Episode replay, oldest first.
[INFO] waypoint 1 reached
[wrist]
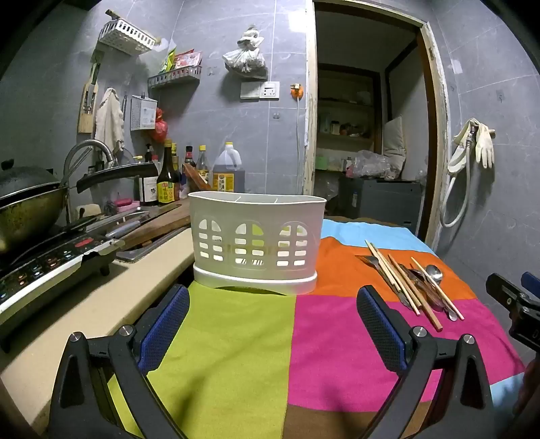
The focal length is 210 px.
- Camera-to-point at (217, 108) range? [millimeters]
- 807 millimeters, roughly.
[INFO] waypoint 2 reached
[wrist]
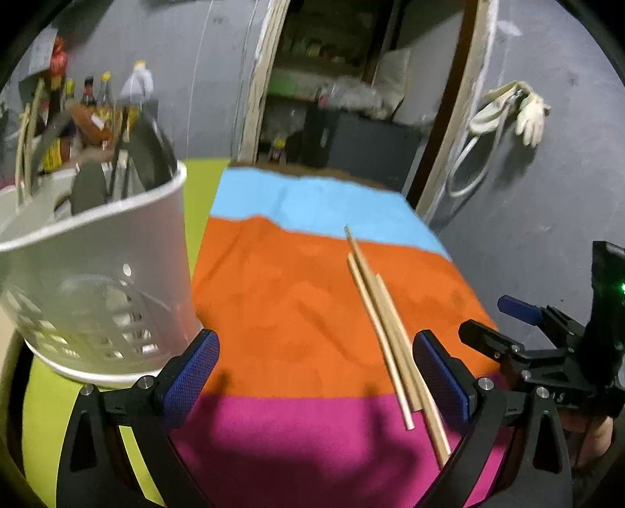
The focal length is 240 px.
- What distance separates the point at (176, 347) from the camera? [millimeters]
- 115 millimeters from the camera.
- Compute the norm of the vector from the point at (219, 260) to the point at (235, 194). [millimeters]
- About 125 millimeters apart.
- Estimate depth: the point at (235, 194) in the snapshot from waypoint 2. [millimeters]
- I'd say 301 millimeters.
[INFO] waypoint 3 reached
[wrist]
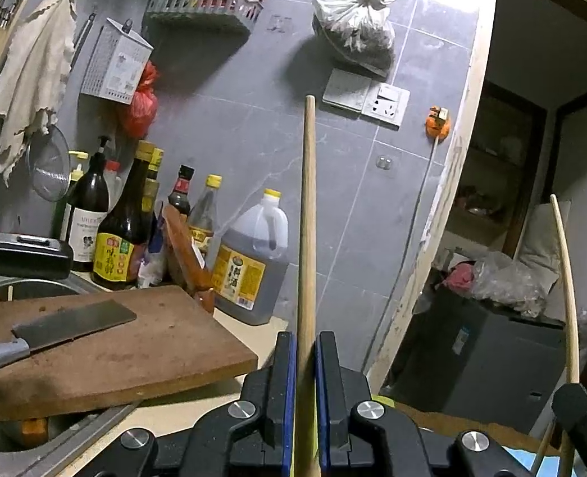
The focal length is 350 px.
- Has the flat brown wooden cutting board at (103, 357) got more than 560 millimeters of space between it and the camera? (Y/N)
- N
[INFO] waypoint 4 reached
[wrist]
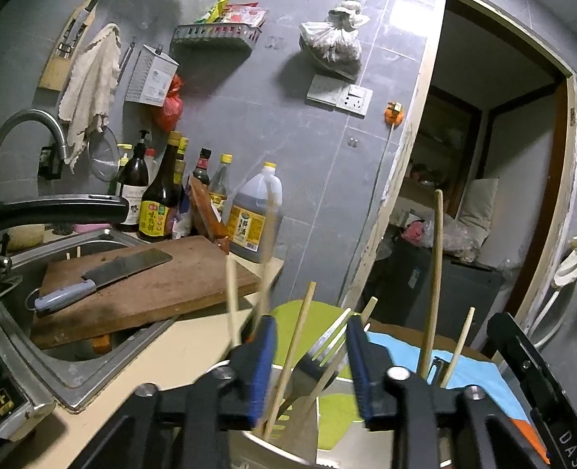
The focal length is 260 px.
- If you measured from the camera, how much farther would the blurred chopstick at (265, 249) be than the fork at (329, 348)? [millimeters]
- Around 511 millimeters deeper.
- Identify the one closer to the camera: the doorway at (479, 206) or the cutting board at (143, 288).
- Closer: the cutting board
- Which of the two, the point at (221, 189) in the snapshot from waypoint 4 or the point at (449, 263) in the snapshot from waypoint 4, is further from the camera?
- The point at (449, 263) in the snapshot from waypoint 4 is farther.
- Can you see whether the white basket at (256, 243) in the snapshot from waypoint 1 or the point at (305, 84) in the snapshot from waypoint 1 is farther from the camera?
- the point at (305, 84) in the snapshot from waypoint 1
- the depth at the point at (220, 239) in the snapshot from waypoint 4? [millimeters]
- 623 millimeters.
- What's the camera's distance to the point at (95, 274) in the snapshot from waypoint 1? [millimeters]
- The depth is 245 millimeters.
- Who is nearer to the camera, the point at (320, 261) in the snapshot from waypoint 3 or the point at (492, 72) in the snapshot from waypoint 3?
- The point at (320, 261) in the snapshot from waypoint 3 is the nearer one.
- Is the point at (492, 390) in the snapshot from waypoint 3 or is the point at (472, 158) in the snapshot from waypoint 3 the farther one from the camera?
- That would be the point at (472, 158) in the snapshot from waypoint 3.
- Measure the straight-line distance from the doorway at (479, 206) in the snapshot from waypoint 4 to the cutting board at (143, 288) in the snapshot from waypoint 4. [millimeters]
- Estimated: 1805 millimeters.
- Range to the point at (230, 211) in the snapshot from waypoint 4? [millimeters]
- 699 millimeters.
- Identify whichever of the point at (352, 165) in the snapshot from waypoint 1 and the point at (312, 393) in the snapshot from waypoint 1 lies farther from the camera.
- The point at (352, 165) in the snapshot from waypoint 1 is the farther one.
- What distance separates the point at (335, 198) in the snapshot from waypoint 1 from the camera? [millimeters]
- The point at (335, 198) in the snapshot from waypoint 1 sits about 1705 millimeters away.
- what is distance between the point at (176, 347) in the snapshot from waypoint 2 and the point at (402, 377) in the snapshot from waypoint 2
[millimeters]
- roughly 165 millimeters
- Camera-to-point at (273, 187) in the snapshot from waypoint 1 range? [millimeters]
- It's 886 millimeters away.
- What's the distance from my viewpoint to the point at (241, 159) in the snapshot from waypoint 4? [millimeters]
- Its depth is about 731 millimeters.
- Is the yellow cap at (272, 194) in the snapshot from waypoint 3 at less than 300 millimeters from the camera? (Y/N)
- N
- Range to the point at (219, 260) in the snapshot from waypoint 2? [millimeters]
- The depth is 215 millimeters.
